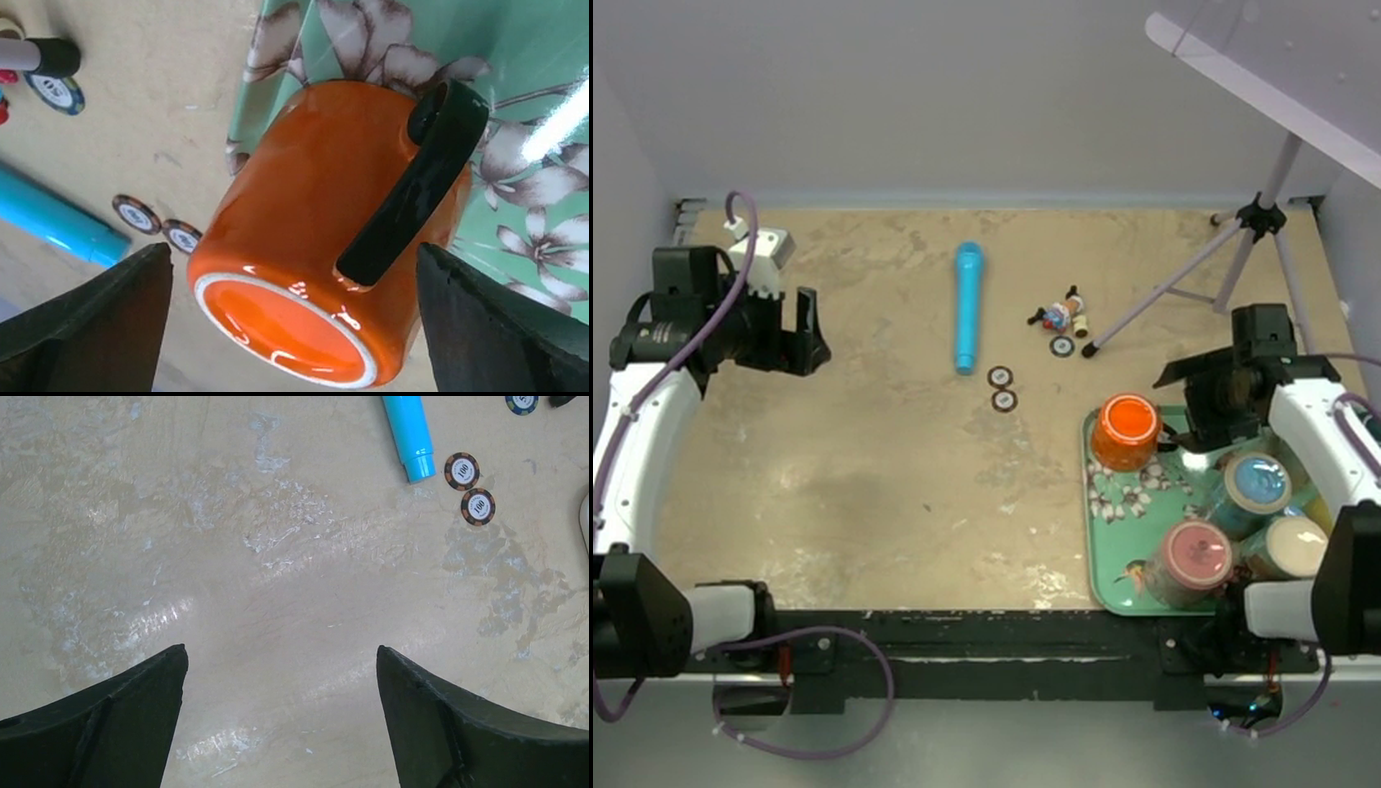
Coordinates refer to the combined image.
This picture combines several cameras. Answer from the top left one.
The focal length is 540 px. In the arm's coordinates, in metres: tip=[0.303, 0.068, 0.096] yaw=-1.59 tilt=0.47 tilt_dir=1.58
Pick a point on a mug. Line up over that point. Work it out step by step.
Mug: pixel (318, 245)
Where the gripper would land: (328, 223)
Error right in the picture: about 0.000 m
Error up in the picture: about -0.004 m
Picture right, in the arm's axes = (cos(yaw), sin(yaw)) = (cos(-1.59), sin(-1.59)) = (-0.019, -1.000)
Picture up, in the arm's axes = (-sin(yaw), cos(yaw)) = (1.000, -0.019)
Move = error right * picture right + error up * picture up = 0.000 * (-0.019, -1.000) + (-0.004) * (1.000, -0.019) = (-0.004, 0.000) m
New position = tip + move = (0.303, 0.068) + (-0.004, 0.000) = (0.299, 0.068) m
Distance to move = sqrt((-0.004)^2 + 0.000^2) = 0.004 m
Lined up already (within 0.02 m)? 0.004 < 0.02, so yes
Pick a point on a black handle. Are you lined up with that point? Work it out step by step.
Black handle: pixel (410, 184)
Where the gripper would land: (328, 223)
Error right in the picture: about 0.021 m
Error up in the picture: about 0.018 m
Picture right, in the arm's axes = (cos(yaw), sin(yaw)) = (cos(-1.59), sin(-1.59)) = (-0.019, -1.000)
Picture up, in the arm's axes = (-sin(yaw), cos(yaw)) = (1.000, -0.019)
Move = error right * picture right + error up * picture up = 0.021 * (-0.019, -1.000) + 0.018 * (1.000, -0.019) = (0.018, -0.021) m
New position = tip + move = (0.303, 0.068) + (0.018, -0.021) = (0.321, 0.047) m
Distance to move = sqrt(0.018^2 + (-0.021)^2) = 0.028 m
Lined up (within 0.02 m)? 0.028 >= 0.02, so no
